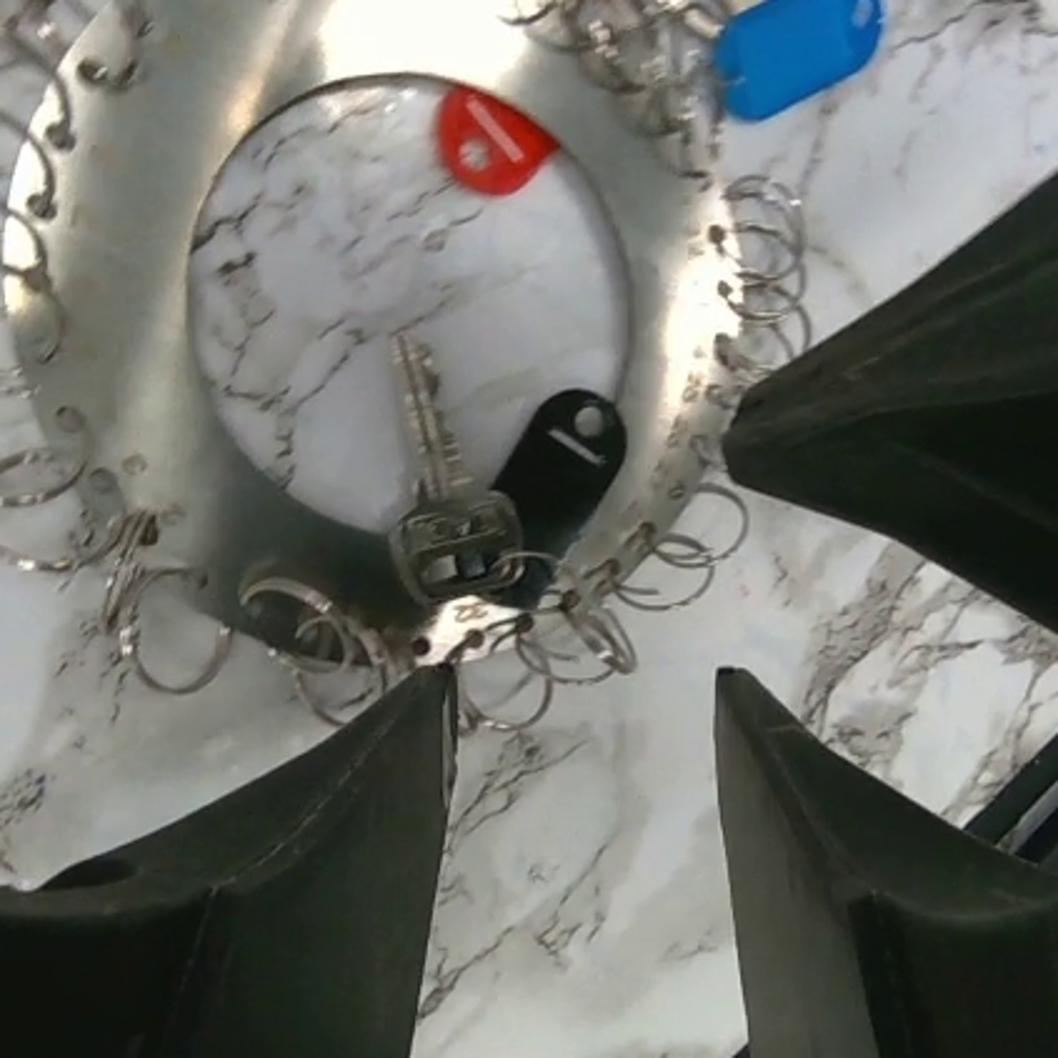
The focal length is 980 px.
A list of the two items meant to run from left to right was accidentally written right to left. Which item heads that mistaken list, the blue tag at pixel (809, 36) or the red tag at pixel (493, 148)?
=> The blue tag
Is the red tag at pixel (493, 148)'s pixel column index in the image higher than the blue tag at pixel (809, 36)'s?
=> No
Suppose a haze effect is added that grows stronger toward the top of the picture; which of the silver key at pixel (458, 544) or the blue tag at pixel (809, 36) looks hazier?
=> The blue tag
